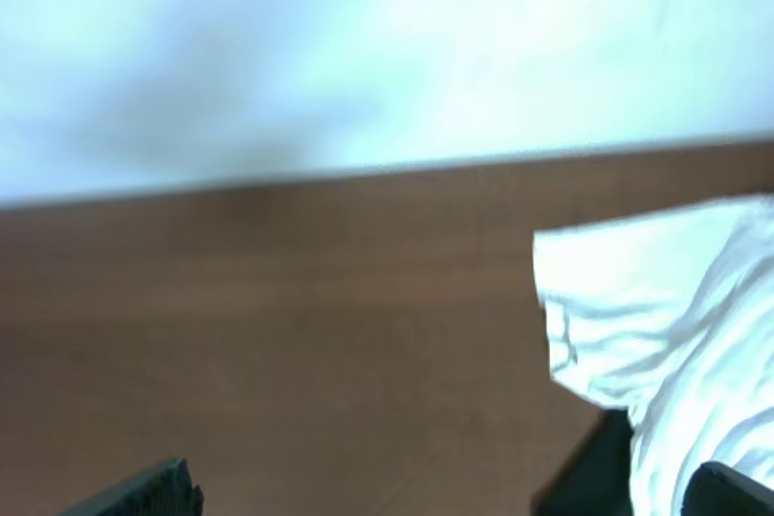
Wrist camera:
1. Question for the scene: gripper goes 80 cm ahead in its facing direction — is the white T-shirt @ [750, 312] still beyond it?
no
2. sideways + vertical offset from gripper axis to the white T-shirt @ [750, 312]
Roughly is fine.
Move 26 cm right and 13 cm down.
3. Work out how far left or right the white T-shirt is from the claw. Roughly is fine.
26 cm right or so.
